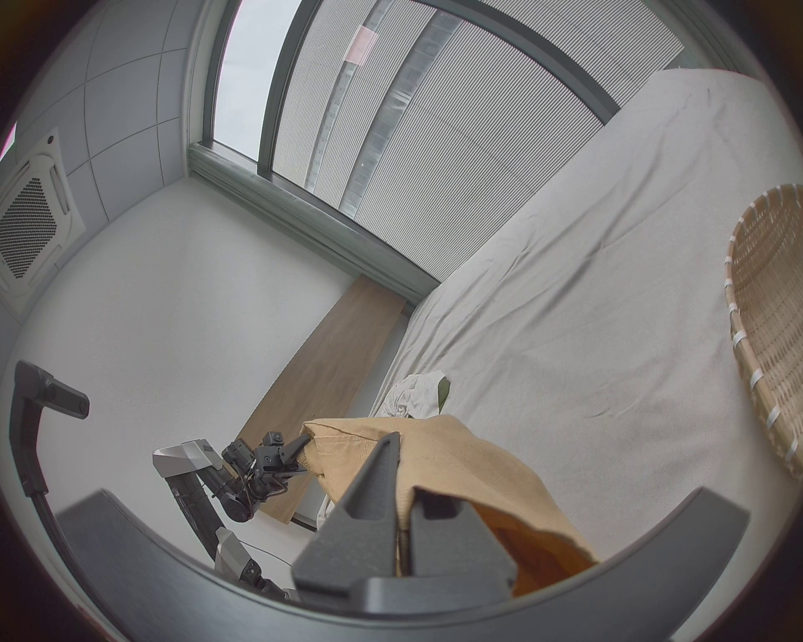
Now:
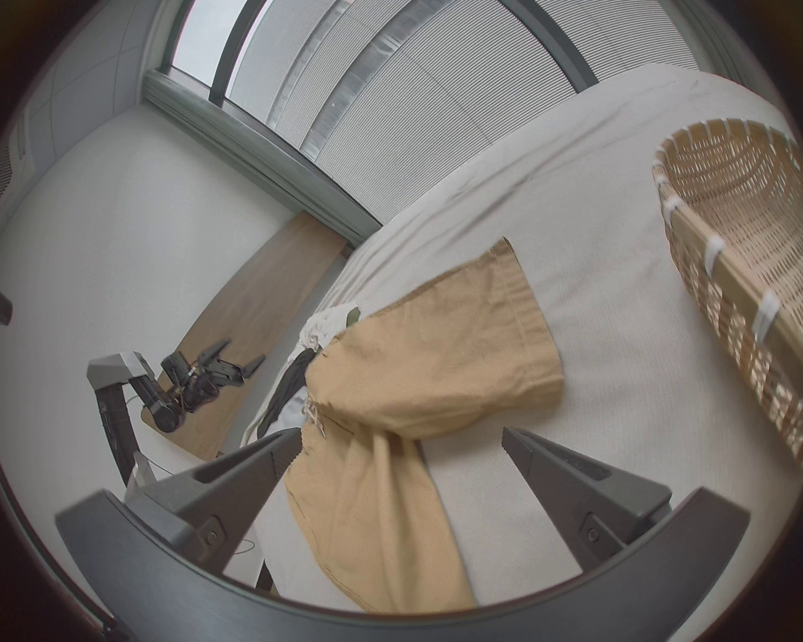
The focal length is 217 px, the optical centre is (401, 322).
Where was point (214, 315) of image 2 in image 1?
[289, 381]
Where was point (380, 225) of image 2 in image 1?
[438, 282]
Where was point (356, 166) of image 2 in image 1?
[408, 229]
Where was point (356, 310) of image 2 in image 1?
[445, 380]
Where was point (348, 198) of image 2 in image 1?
[404, 260]
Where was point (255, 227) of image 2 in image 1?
[319, 294]
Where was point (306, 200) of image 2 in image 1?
[365, 265]
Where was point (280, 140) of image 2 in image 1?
[333, 211]
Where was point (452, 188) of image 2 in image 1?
[514, 246]
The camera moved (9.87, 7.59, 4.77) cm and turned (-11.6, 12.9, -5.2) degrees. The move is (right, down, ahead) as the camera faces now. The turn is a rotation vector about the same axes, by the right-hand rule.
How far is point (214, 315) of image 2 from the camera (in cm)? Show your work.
In image 1: (289, 381)
Lens distortion: too large to triangulate
Estimated depth: about 83.7 cm
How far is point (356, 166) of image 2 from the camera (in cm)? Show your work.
In image 1: (408, 229)
Lens distortion: too large to triangulate
Estimated depth: about 109.5 cm
